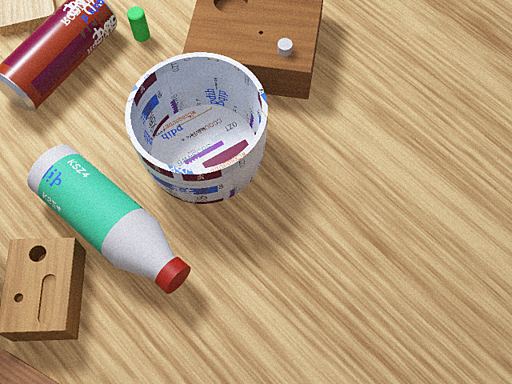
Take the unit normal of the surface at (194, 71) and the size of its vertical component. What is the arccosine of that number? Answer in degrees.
88
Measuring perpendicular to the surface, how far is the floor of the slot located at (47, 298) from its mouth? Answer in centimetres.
0.4
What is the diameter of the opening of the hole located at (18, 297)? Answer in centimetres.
0.8
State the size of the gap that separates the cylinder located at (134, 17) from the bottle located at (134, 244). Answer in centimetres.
15.2
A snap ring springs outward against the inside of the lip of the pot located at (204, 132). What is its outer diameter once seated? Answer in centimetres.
11.5
